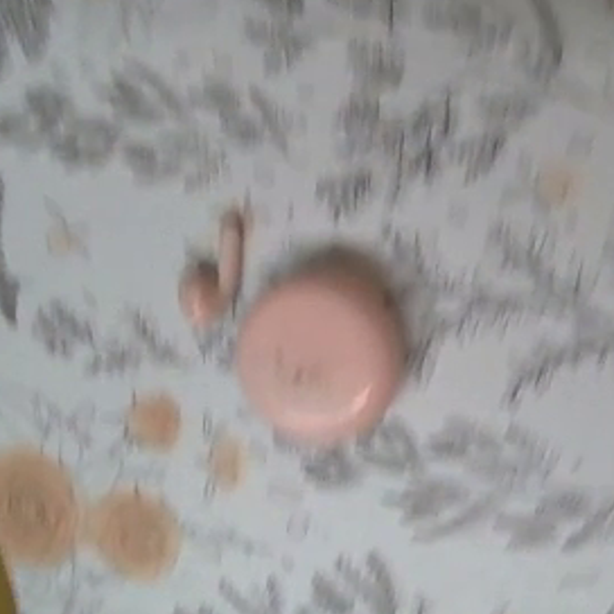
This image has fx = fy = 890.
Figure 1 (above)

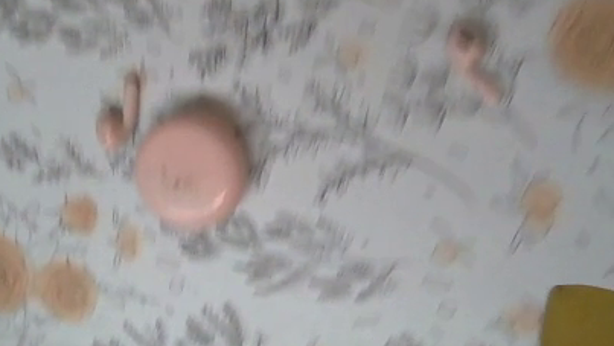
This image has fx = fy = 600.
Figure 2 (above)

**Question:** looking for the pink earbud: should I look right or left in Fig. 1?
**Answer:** Left

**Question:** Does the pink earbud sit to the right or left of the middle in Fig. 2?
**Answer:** Left

